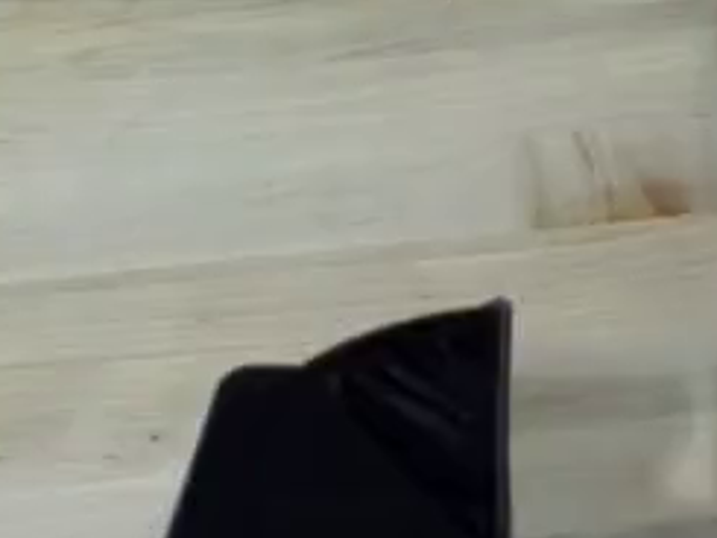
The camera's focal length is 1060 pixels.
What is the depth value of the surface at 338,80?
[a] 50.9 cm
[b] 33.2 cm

[a] 50.9 cm

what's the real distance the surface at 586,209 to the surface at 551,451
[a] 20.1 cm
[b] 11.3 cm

[b] 11.3 cm

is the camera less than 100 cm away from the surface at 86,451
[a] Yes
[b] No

[a] Yes

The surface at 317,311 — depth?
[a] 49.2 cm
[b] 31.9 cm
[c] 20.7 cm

[a] 49.2 cm

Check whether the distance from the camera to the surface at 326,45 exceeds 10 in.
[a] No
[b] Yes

[b] Yes

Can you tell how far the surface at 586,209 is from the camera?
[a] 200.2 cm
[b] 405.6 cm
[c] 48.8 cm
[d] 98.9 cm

[c] 48.8 cm

